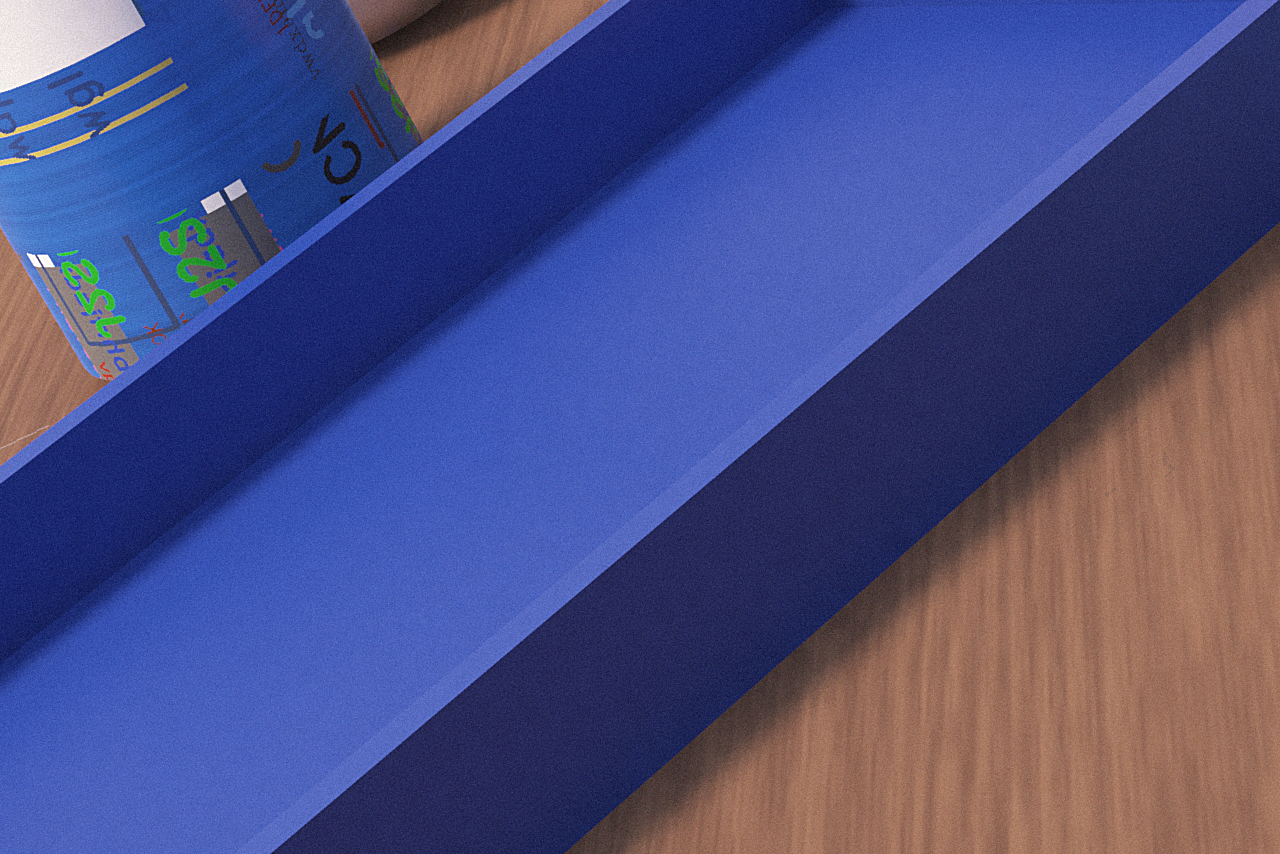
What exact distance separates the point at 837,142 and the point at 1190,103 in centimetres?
12.7

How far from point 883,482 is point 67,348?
0.981 ft

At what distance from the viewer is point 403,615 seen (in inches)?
26.26

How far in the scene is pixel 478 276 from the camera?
0.777 m

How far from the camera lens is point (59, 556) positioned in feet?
2.404

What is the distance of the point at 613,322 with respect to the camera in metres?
0.731

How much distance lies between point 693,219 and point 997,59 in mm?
61

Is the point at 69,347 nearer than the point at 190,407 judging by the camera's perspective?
No

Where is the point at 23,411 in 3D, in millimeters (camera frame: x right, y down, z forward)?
(-122, -3, 845)

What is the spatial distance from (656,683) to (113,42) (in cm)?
23.5

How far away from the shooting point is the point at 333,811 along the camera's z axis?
0.560 meters

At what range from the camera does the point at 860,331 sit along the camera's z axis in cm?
61.2

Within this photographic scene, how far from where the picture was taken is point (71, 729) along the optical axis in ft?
2.262

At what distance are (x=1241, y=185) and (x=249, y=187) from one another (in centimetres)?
21.8

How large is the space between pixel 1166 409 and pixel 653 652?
0.085 m

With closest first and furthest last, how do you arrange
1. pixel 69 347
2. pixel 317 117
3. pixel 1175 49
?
pixel 1175 49 → pixel 317 117 → pixel 69 347

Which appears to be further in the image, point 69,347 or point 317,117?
point 69,347

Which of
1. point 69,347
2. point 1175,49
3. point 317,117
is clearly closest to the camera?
point 1175,49

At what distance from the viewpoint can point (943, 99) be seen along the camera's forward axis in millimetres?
749

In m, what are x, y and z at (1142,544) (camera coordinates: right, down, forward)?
(0.069, 0.016, 0.581)

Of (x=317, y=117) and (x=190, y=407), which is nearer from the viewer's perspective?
(x=190, y=407)

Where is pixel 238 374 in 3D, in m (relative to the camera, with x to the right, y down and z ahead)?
(-0.071, -0.009, 0.750)

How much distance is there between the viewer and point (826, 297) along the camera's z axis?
0.697m
